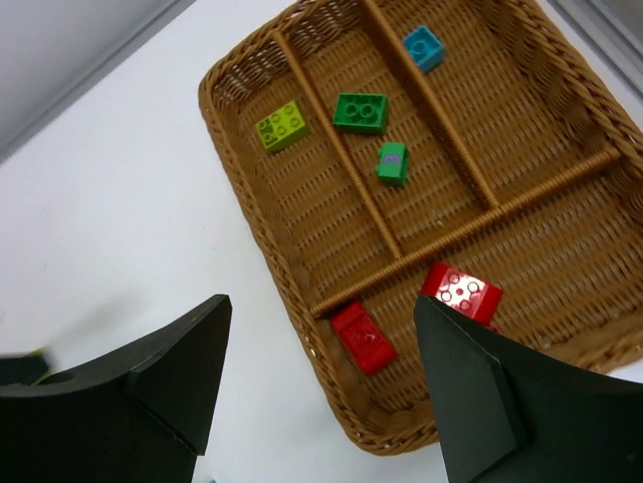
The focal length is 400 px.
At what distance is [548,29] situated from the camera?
0.302m

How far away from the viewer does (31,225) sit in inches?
21.29

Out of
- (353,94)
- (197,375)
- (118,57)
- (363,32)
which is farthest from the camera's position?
(118,57)

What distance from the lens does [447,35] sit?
1.253 feet

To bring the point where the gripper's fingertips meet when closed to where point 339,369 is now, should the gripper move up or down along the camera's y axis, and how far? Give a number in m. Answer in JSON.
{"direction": "down", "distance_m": 0.082}

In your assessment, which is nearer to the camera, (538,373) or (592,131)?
(538,373)

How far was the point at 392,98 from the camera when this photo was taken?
39.2cm

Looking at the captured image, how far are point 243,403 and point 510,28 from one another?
0.429 m

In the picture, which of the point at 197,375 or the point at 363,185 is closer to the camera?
the point at 197,375

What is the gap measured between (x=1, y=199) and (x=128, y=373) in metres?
0.667

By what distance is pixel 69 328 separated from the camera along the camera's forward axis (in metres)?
0.491

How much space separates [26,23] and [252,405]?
1.830 ft

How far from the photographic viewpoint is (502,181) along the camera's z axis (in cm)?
34.8

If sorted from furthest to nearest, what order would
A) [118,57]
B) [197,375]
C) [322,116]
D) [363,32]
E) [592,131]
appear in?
1. [118,57]
2. [363,32]
3. [322,116]
4. [592,131]
5. [197,375]

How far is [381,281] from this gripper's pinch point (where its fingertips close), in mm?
195

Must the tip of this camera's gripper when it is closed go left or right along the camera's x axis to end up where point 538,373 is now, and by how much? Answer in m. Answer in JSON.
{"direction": "right", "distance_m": 0.043}

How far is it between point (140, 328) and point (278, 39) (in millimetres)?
349

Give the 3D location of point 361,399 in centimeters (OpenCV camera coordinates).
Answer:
(2.8, 13.1, 33.6)

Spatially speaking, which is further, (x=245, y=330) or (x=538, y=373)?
(x=245, y=330)

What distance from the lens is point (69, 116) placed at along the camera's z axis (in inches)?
21.58

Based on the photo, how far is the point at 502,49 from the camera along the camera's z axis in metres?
0.361

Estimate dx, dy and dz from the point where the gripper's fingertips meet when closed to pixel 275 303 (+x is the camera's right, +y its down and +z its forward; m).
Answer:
(-0.052, 0.037, 0.258)

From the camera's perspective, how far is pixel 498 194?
34.8 cm

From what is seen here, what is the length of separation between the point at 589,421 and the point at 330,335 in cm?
30.4

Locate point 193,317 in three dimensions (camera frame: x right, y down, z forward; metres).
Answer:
(-0.041, 0.021, 0.118)

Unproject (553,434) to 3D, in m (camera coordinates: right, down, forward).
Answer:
(0.035, 0.029, 0.060)

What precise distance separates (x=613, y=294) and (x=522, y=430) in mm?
305
